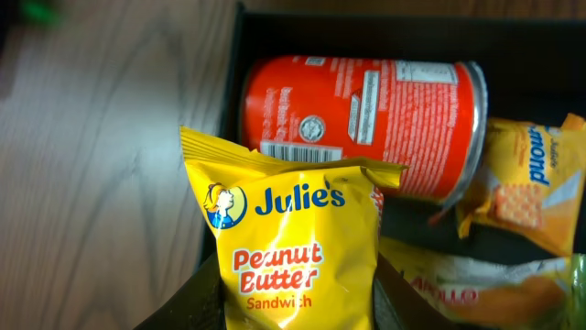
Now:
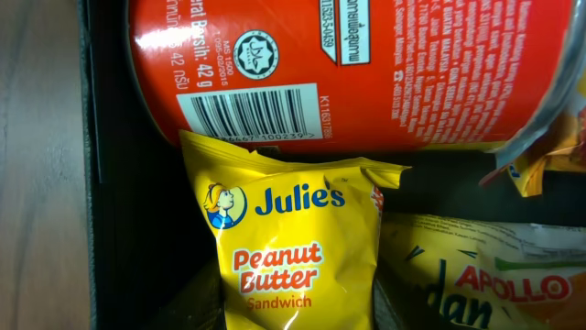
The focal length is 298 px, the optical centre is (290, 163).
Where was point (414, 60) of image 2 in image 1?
[394, 148]
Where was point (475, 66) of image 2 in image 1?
[425, 156]
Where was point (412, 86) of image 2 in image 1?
[392, 161]
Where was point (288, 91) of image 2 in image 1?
[325, 152]
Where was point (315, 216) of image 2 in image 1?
moved
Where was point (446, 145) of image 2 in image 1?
[409, 196]
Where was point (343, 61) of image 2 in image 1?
[357, 142]
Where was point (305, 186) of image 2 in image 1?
moved
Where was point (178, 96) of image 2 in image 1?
[261, 143]
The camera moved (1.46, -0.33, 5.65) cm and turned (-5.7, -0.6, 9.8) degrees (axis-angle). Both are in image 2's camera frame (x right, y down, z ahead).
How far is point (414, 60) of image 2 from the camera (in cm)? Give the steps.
In image 1: (394, 148)
Lens distortion: small
With the camera's turn undone = (394, 148) rotated by (5.7, 0.6, -9.8) degrees = (392, 100)
Shift in y = 100 - 60 = 40 px
Pixels from centre = 100 - 163 = -63 px
Depth = (focal length * move down - pixels from centre * move ahead) / shift = (298 * (-0.33) - (-63) * 5.65) / 40 = (-98.34 - (-355.95)) / 40 = 257.61 / 40 = 6.4 cm
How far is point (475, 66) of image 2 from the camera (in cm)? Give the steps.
In image 1: (425, 156)
Lens distortion: small
With the camera's turn undone = (425, 156) rotated by (5.7, 0.6, -9.8) degrees = (425, 103)
Shift in x = 425 - 475 = -50 px
Pixels from centre = 425 - 290 = 135 px
Depth = (focal length * move right - pixels from centre * move ahead) / shift = (298 * 1.46 - 135 * 5.65) / (-50) = (435.08 - 762.75) / (-50) = -327.67 / (-50) = 6.6 cm
